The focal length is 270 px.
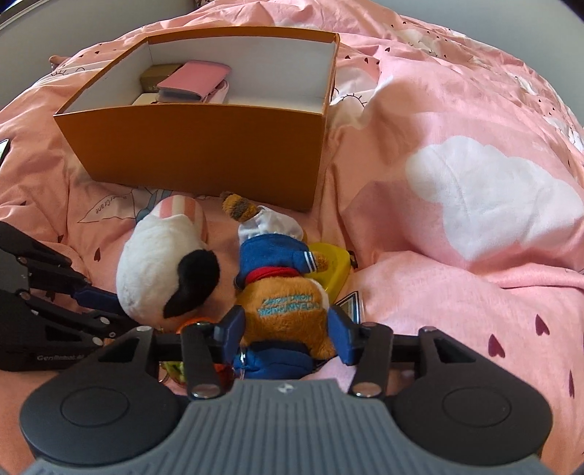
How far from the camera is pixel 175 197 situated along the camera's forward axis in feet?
0.698

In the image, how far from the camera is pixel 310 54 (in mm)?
302

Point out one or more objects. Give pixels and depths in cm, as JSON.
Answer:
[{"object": "pink pouch", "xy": [193, 80], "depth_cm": 29.8}, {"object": "brown plush", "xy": [288, 307], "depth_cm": 14.2}, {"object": "orange box", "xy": [204, 146], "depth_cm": 21.6}]

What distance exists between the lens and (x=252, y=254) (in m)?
0.164

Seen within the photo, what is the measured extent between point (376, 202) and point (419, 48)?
1.947 ft

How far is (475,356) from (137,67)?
0.477m

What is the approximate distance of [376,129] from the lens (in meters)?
0.294

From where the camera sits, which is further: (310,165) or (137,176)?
(137,176)

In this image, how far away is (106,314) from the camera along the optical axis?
16.0cm

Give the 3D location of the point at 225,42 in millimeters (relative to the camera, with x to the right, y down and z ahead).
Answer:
(-86, -287, 299)

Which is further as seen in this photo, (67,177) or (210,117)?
(67,177)

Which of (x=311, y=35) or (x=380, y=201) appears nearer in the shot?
(x=380, y=201)

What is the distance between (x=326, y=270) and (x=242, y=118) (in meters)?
0.129

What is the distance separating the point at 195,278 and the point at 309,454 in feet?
0.475

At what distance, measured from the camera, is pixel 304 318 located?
0.140 metres

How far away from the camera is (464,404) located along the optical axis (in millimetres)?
44

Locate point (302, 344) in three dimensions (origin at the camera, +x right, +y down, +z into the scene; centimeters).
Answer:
(0.8, 5.0, 13.5)

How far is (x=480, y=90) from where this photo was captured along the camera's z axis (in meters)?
0.248
